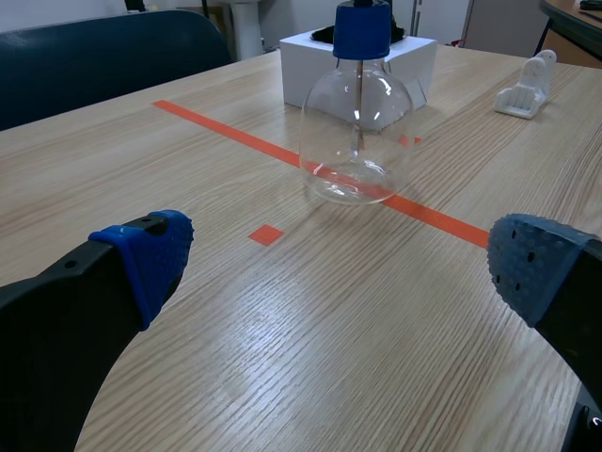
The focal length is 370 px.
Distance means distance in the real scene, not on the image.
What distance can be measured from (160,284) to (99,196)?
27.7 centimetres

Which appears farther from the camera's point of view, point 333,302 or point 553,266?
point 333,302

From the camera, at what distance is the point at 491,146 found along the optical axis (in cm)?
39.3

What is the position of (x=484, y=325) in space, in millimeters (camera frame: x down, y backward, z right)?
(54, -216, 106)

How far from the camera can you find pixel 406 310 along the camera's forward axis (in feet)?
0.739

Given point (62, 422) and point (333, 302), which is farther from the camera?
point (333, 302)

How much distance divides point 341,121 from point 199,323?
0.167m

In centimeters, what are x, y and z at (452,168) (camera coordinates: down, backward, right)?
(-6.3, -35.8, 14.4)

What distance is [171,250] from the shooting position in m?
0.100

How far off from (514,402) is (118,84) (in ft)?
2.221

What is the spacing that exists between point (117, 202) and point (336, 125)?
20.0 centimetres

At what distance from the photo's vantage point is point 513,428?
0.559 feet

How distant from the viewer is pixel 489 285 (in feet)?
0.785

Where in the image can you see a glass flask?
(356, 141)

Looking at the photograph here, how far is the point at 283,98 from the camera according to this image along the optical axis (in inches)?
19.66

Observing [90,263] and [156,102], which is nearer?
[90,263]

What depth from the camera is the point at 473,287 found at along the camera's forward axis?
238 mm

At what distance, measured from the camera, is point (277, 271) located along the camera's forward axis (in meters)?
0.252
